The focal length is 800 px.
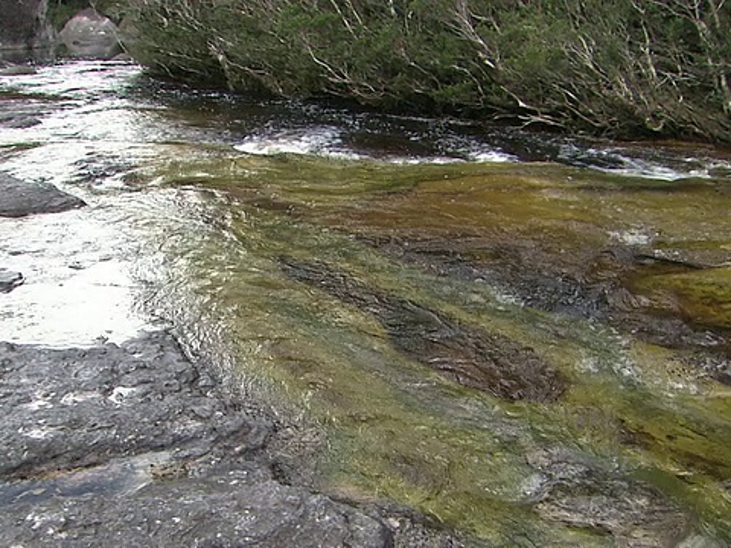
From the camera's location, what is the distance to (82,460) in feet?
11.0

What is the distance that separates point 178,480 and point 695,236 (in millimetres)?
4603

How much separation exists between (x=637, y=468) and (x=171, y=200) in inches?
210

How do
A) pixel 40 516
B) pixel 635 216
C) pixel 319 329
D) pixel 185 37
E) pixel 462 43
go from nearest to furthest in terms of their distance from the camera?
pixel 40 516 < pixel 319 329 < pixel 635 216 < pixel 462 43 < pixel 185 37

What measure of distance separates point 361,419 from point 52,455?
1370 mm

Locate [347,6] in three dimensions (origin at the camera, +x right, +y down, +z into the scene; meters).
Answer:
(-0.30, -4.57, 13.69)

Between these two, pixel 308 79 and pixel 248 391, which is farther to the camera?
pixel 308 79

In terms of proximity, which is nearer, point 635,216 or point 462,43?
point 635,216

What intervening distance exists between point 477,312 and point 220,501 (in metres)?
2.37

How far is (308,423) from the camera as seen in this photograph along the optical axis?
3677 millimetres

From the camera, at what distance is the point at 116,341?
4.43 m

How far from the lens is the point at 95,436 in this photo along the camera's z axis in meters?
3.50

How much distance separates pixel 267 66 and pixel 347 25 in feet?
8.67

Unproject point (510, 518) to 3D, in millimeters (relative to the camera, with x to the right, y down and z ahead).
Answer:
(554, 934, 3092)

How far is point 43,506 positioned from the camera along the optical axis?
2982 mm

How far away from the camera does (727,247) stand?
235 inches

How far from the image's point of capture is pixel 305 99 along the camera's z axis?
1509 centimetres

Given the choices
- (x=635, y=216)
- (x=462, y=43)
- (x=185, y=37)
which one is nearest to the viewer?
(x=635, y=216)

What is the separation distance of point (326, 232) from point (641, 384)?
309cm

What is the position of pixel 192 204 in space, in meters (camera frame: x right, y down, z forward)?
(-1.61, -0.64, 7.37)

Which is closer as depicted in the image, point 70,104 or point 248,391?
point 248,391

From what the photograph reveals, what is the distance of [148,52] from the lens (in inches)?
760

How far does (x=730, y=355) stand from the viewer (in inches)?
172
